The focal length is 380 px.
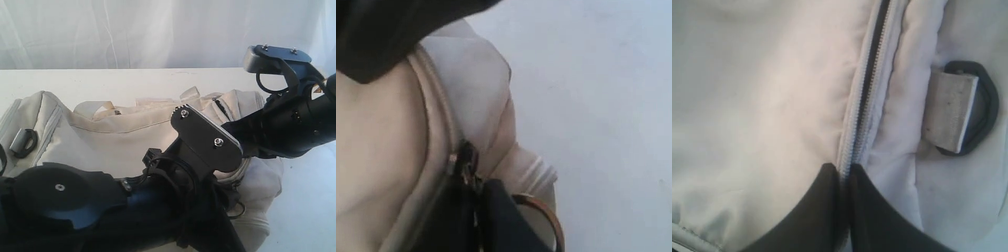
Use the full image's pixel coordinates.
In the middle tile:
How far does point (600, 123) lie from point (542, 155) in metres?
0.064

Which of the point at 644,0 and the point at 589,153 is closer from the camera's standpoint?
the point at 589,153

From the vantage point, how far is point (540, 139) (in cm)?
33.2

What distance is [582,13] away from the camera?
421 mm

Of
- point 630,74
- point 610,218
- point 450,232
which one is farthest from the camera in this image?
point 630,74

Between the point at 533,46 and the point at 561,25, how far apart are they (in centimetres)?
4.5

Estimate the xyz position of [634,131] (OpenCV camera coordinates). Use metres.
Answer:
(0.114, 0.004, 0.345)

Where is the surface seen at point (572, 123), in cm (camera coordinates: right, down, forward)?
(6.0, -0.3, 34.3)

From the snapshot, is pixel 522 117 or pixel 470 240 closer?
pixel 470 240

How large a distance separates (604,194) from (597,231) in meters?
0.030

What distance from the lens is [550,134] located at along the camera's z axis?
33.5 centimetres

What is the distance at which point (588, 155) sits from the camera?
0.328 metres

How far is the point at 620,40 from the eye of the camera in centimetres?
40.3

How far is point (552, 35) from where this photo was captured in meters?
0.400

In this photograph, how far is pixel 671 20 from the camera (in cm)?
42.3

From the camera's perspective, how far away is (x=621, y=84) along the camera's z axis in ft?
1.219

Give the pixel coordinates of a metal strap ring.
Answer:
(553, 222)
